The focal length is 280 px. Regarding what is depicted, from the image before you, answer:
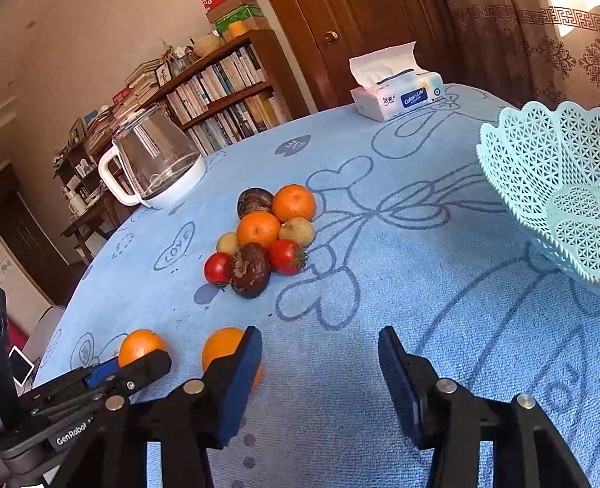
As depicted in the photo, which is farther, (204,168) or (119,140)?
(204,168)

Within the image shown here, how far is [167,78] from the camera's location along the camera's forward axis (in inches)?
47.68

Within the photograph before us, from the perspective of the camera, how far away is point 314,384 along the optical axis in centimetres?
13.9

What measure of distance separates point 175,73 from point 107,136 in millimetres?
742

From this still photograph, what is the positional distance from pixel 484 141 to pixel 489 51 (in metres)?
0.901

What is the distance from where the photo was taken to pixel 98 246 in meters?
2.636

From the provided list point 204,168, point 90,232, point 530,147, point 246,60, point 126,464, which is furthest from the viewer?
point 90,232

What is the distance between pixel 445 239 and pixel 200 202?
347 millimetres

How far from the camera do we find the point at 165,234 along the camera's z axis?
381mm

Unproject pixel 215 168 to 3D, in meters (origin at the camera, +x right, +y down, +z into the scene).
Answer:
(-0.163, -0.144, 0.505)

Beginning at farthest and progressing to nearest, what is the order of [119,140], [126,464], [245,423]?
[119,140] > [245,423] > [126,464]

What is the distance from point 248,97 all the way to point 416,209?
1.278m

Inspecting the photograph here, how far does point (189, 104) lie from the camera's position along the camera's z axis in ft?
4.365

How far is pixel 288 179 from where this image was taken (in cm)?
33.5

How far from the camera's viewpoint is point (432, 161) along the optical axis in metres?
0.246

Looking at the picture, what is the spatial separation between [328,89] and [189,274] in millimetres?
1315

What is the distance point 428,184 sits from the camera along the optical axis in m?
0.224

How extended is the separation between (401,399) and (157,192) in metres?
0.517

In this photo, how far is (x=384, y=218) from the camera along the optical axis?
8.45 inches

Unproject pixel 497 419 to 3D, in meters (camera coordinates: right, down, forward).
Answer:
(0.059, 0.052, 0.056)

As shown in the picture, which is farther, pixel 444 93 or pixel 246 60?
pixel 246 60

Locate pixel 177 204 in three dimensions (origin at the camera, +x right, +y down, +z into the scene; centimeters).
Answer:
(-21.1, -7.0, 44.8)

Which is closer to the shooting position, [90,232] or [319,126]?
[319,126]
